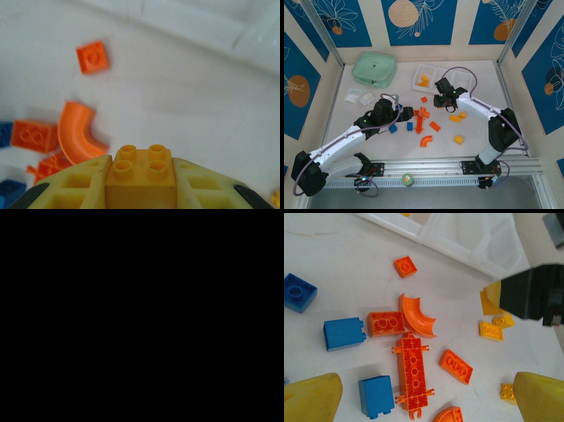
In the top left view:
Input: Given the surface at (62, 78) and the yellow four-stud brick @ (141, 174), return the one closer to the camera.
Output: the yellow four-stud brick @ (141, 174)
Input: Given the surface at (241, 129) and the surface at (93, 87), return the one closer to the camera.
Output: the surface at (241, 129)
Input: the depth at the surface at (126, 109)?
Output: 0.199 metres
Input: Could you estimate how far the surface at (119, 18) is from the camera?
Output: 0.202 metres
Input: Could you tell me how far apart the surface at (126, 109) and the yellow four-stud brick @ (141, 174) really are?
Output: 0.127 metres
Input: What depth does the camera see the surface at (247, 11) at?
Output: 0.176 metres
